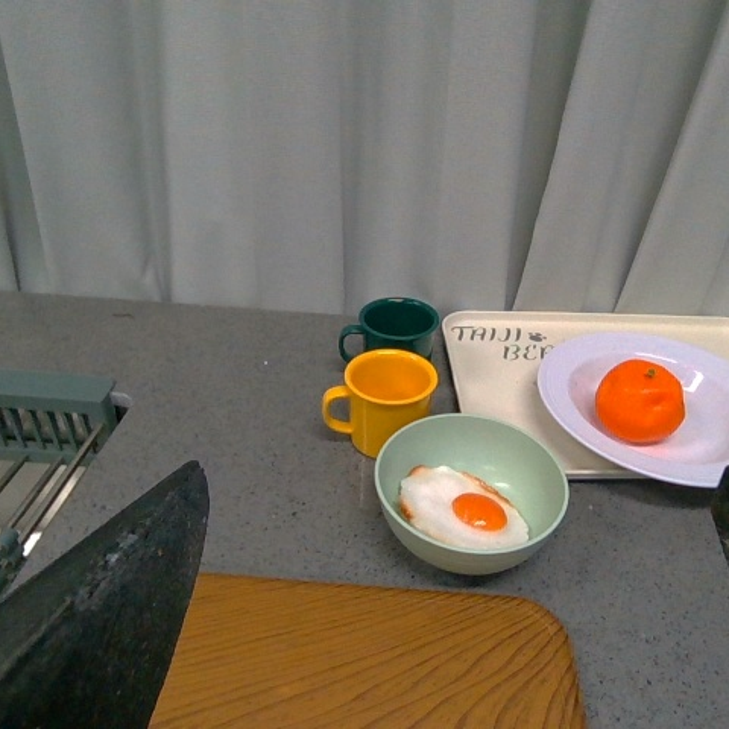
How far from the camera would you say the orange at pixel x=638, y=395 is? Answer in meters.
roughly 0.515 m
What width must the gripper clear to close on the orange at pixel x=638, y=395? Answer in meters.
roughly 0.074 m
